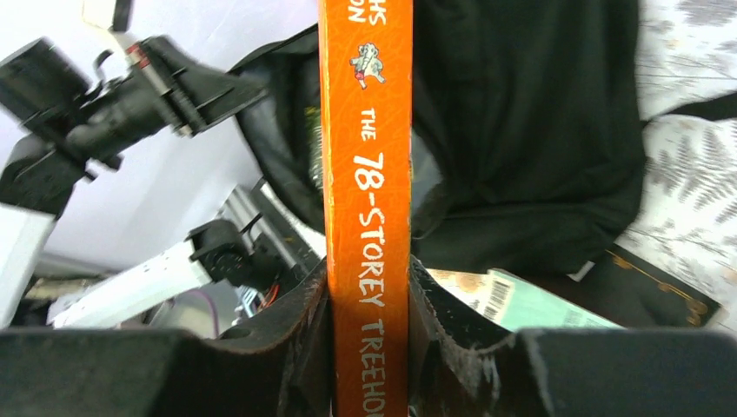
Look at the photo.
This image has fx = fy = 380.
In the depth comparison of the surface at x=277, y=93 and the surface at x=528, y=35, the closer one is the surface at x=528, y=35.
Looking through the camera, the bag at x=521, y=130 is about 37.4 centimetres away.
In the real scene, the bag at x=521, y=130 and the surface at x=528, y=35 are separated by 9.3 centimetres, point to point.
